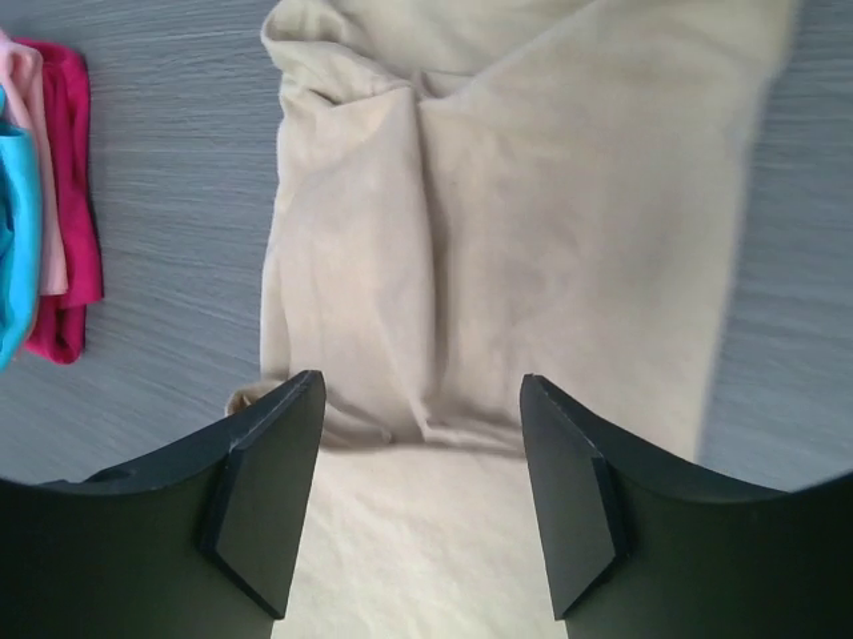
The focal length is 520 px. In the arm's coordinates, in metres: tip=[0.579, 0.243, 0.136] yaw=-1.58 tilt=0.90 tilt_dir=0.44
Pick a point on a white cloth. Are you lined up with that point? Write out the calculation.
White cloth: pixel (513, 173)
Spot straight below the gripper: (530, 341)
Offset right in the picture ≈ -0.008 m
Offset up in the picture ≈ 0.076 m
Picture right, in the arm's axes = (cos(yaw), sin(yaw)) = (cos(-1.58), sin(-1.58)) = (-0.009, -1.000)
Picture up, in the arm's axes = (-sin(yaw), cos(yaw)) = (1.000, -0.009)
Move = offset right × picture right + offset up × picture up = -0.008 × (-0.009, -1.000) + 0.076 × (1.000, -0.009) = (0.076, 0.007) m
New position = tip + move = (0.579, 0.243) + (0.076, 0.007) = (0.655, 0.250) m
Distance to move = √(0.076² + 0.007²) = 0.076 m
Lined up (within 0.02 m)? 0.076 ≥ 0.02, so no
